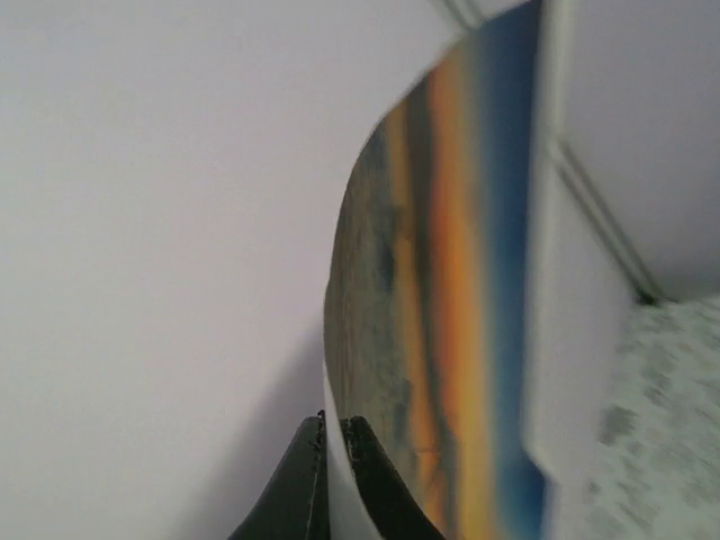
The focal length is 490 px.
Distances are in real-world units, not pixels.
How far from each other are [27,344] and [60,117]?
14.9cm

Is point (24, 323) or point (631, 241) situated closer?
point (24, 323)

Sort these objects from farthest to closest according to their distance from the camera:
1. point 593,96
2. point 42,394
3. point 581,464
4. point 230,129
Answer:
point 593,96 > point 581,464 > point 230,129 > point 42,394

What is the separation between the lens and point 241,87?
399mm

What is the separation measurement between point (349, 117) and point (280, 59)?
83mm

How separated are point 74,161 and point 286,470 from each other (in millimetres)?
310

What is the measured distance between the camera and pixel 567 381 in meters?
0.60

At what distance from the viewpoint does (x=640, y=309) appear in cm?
72.7

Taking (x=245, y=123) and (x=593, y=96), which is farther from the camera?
(x=593, y=96)

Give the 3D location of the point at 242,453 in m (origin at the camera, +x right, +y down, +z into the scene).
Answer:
(-0.081, 0.125, 0.327)

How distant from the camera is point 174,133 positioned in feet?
1.16

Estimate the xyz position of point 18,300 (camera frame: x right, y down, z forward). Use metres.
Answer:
(-0.197, 0.018, 0.265)

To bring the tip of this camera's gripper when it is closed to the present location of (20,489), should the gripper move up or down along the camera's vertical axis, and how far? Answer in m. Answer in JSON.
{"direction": "down", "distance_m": 0.083}

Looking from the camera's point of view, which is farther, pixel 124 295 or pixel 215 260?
pixel 215 260

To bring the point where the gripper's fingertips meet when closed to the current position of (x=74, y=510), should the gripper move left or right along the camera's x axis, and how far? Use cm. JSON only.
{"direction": "left", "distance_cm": 15.3}

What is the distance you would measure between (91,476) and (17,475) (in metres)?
0.04

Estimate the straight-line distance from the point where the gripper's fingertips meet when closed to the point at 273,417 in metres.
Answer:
0.27

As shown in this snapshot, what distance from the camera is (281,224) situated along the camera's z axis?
39.3 cm

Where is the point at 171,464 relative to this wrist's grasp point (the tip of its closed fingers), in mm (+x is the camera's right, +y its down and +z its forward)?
(-113, 87, 201)

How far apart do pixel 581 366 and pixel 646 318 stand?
0.16 metres

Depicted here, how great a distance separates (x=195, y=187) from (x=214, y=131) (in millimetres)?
52

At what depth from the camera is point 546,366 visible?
0.57 metres

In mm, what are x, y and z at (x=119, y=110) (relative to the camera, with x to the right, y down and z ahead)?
(-170, -112, 330)

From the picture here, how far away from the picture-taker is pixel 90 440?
10.67 inches

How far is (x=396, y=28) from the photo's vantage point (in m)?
0.55

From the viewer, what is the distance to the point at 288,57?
0.44 metres

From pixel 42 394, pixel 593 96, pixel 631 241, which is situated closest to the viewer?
pixel 42 394
